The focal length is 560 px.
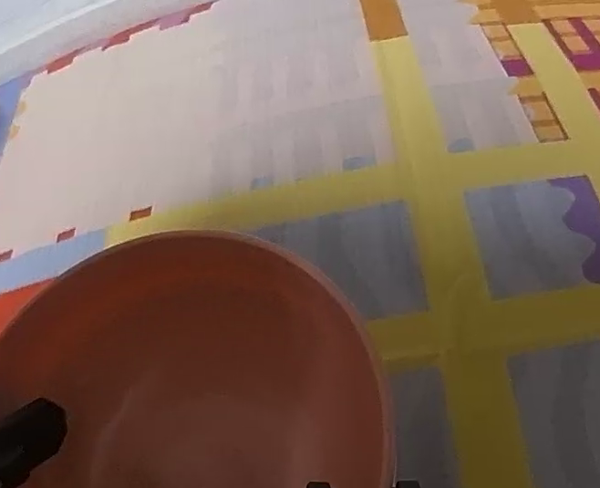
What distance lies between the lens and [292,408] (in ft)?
0.529

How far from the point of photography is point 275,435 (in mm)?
162

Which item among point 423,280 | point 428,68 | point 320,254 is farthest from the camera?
point 428,68

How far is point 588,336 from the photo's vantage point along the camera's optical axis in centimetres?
18.5

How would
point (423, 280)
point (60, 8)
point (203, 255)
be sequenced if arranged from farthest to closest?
point (60, 8) → point (423, 280) → point (203, 255)

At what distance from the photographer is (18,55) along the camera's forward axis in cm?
41.0

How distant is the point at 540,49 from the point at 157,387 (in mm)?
271

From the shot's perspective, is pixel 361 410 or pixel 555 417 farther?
pixel 555 417

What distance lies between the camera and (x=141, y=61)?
37.4 centimetres

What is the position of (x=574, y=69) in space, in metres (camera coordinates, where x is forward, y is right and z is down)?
(0.277, 0.147, -0.103)

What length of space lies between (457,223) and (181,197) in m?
0.137

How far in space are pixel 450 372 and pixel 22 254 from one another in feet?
0.792

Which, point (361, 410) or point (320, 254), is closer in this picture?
point (361, 410)

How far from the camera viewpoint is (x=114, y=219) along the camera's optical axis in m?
0.289

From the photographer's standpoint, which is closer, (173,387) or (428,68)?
(173,387)

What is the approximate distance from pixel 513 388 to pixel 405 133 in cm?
14.0

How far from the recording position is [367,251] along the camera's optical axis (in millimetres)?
234

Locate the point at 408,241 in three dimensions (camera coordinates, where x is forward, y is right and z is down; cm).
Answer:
(23.1, 4.5, -0.2)

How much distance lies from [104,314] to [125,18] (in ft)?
1.018

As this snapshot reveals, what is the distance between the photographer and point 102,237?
28.2 cm

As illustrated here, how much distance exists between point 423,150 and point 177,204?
0.123m

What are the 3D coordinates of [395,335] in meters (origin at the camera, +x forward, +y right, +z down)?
(0.206, 0.036, 0.034)

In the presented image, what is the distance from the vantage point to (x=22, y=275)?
0.936ft
